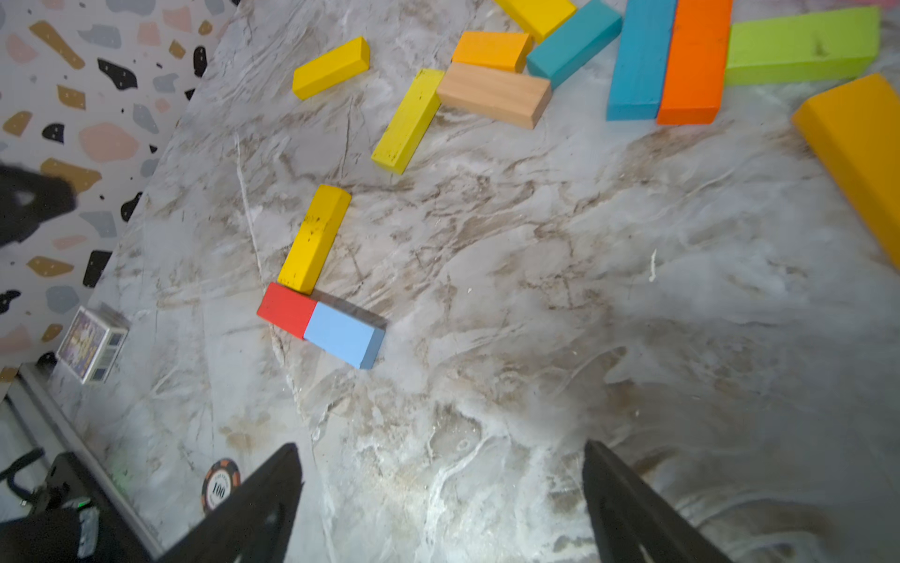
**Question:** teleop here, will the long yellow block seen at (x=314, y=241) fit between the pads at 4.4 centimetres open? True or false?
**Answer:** true

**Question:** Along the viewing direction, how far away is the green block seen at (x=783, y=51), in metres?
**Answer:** about 0.174 metres

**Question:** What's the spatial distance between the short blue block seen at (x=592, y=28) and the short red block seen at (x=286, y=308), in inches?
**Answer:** about 11.8 inches

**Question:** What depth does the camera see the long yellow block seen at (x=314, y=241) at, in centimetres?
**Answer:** about 26.9 centimetres

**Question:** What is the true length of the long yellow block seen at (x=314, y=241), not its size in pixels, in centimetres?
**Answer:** about 8.9 centimetres

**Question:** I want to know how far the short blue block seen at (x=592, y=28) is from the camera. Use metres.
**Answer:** about 0.221 metres

